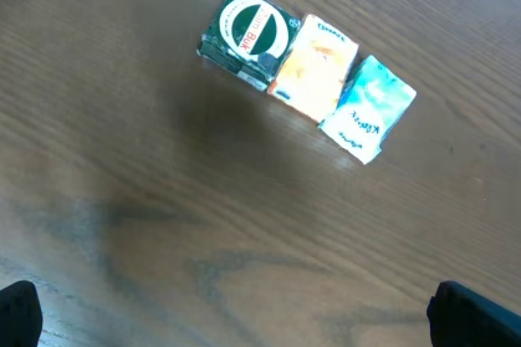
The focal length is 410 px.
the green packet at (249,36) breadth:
2.4 inches
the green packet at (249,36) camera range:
12.0 inches
